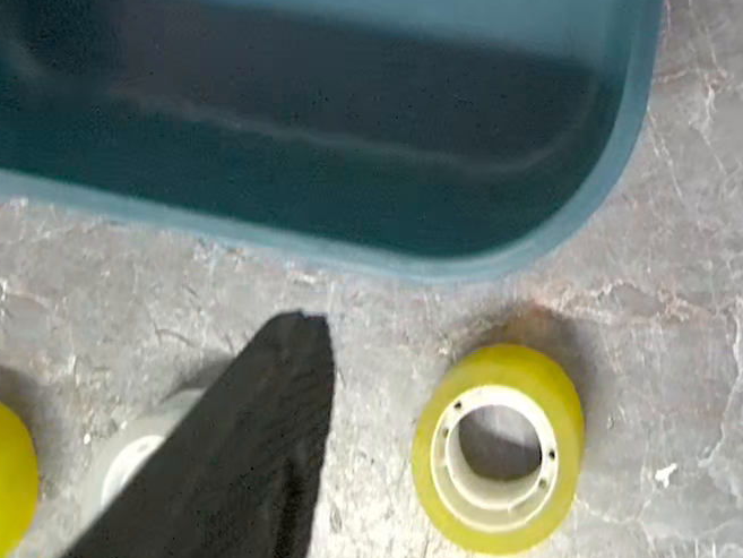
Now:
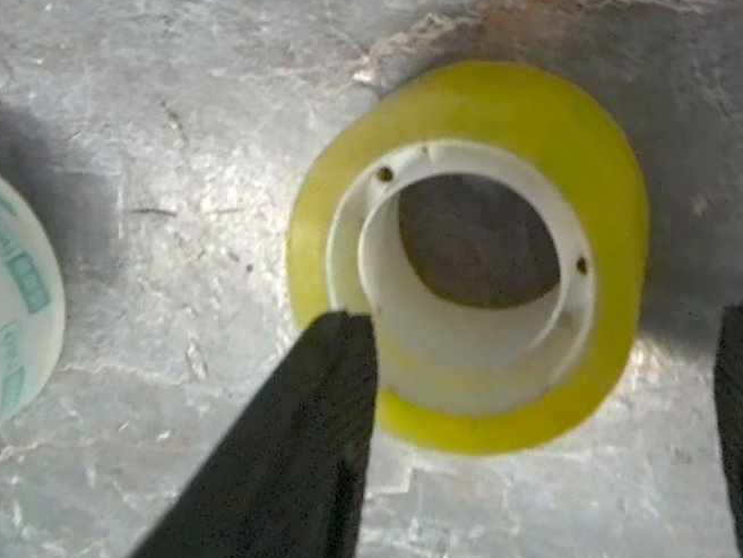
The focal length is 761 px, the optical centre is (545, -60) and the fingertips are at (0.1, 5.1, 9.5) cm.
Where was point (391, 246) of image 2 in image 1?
[458, 444]
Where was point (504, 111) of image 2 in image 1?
[520, 374]
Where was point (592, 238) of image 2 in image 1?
[557, 440]
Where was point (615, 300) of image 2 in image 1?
[566, 475]
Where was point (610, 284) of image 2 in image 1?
[564, 466]
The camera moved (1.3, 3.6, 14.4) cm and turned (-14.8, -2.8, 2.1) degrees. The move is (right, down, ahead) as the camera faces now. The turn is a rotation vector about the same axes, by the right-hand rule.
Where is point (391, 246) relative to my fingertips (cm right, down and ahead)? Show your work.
Match in image 1: (458, 444)
Lens distortion: small
Corrected for the turn = (458, 444) rotated by (14.8, 2.8, -2.1) degrees = (517, 198)
Shift in x = 517 - 391 = 126 px
Pixels from centre = 517 - 545 = -28 px
Depth = (focal length * move right - pixels from centre * move ahead) / shift = (761 * 1.3 - (-28) * 14.4) / 126 = (989.3 - (-403.2)) / 126 = 1392.5 / 126 = 11.1 cm
Right of the camera: about -2.2 cm
Down from the camera: about 4.1 cm
Offset = (right, down, depth) - fingertips = (-2.2, 4.1, 11.1) - (0.1, 5.1, 9.5) = (-2.3, -1.0, 1.6) cm
Is that point where the fingertips would close? no
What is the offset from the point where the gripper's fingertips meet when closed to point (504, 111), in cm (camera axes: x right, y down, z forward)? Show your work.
Match in image 1: (520, 374)
Lens distortion: small
Corrected for the turn = (520, 374) rotated by (14.8, 2.8, -2.1) degrees = (569, 142)
Shift in x = 569 - 504 = 65 px
Pixels from centre = 569 - 545 = 24 px
Depth = (focal length * move right - pixels from centre * move ahead) / shift = (761 * 1.3 - 24 * 14.4) / 65 = (989.3 - 345.6) / 65 = 643.7 / 65 = 9.9 cm
Right of the camera = (x - centre x) * depth / focal length = (504 - 545) * 9.9 / 761 = -0.5 cm
Down from the camera = (y - centre y) * depth / focal length = (111 - (-60)) * 9.9 / 761 = 2.2 cm
Offset = (right, down, depth) - fingertips = (-0.5, 2.2, 9.9) - (0.1, 5.1, 9.5) = (-0.6, -2.9, 0.4) cm
Is that point where the fingertips would close? no
